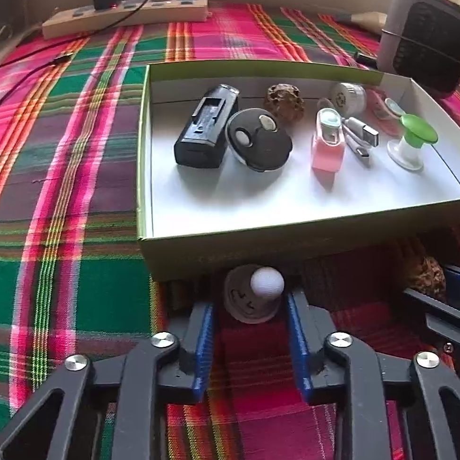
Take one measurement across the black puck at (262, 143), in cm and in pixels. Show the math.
True size ≈ 4.2 cm
Opposite edges: (236, 113), (282, 166)
Size in the image = √((282 - 236)² + (166 - 113)²) = 70 px
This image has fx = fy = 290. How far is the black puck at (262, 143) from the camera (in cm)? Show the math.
Distance = focal length · true size / size in the image = 290 · 4.2 / 70 = 17.4 cm
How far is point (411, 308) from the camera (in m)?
0.115
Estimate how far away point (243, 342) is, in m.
0.116
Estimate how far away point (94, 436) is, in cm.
5.0
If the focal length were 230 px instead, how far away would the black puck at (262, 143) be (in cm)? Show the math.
Distance = focal length · true size / size in the image = 230 · 4.2 / 70 = 13.8 cm
